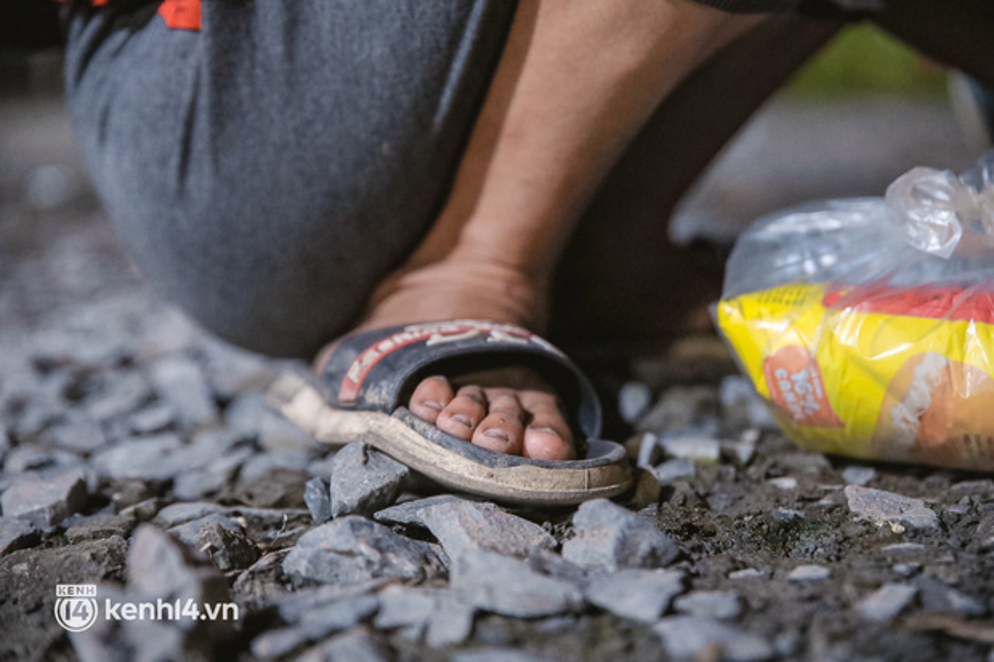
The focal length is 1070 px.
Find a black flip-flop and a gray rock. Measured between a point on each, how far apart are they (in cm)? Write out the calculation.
Black flip-flop: at (424, 444), depth ≈ 46.8 cm
Gray rock: at (470, 526), depth ≈ 43.4 cm
Gap across the image ≈ 3.6 cm
Depth gap = 46.8 - 43.4 = 3.4 cm
Straight-line distance = sqrt(gap across the image^2 + depth gap^2) = sqrt(3.6^2 + 3.4^2) = 5.0 cm
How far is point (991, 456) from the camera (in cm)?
46.1
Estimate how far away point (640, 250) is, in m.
0.699
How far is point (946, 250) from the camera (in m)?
0.495
